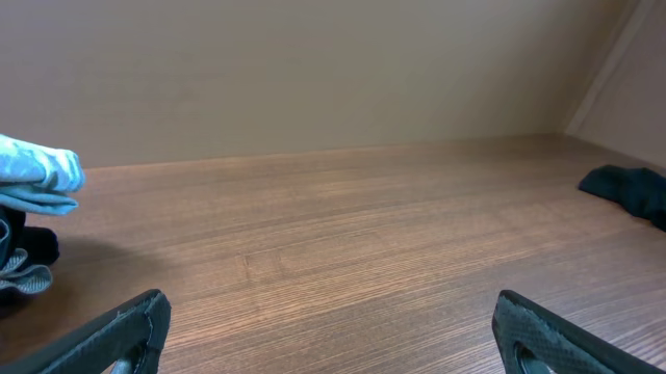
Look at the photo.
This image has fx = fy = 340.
Range to the point at 437,312?
Maybe 13.0 inches.
I need the actual distance from the point at 270,161 to the point at 124,100, not the on-screen one.
Roughly 9.4 inches.
Estimate the distance between the camera and the point at 644,150.
Around 31.2 inches.
Is the point at 124,100 less than 40 inches out from the lens? (Y/N)
Y
Tell me the distance from the viewpoint to the point at 270,161.
Roughly 23.8 inches.
